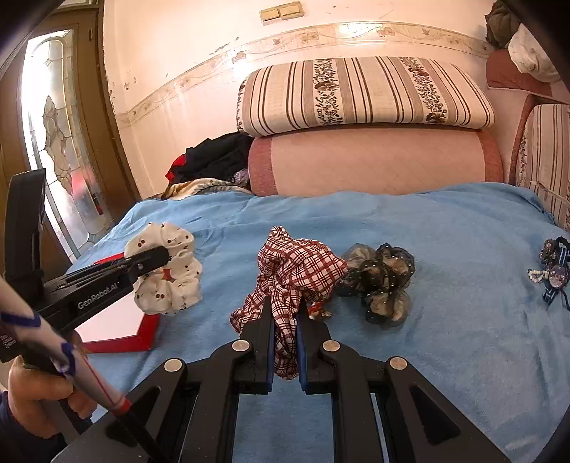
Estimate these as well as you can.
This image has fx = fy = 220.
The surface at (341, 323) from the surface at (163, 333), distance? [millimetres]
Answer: About 227 millimetres.
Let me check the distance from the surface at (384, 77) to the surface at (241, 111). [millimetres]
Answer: About 410 millimetres.
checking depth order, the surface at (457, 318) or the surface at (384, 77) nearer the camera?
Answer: The surface at (457, 318).
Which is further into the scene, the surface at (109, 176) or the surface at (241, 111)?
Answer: The surface at (109, 176).
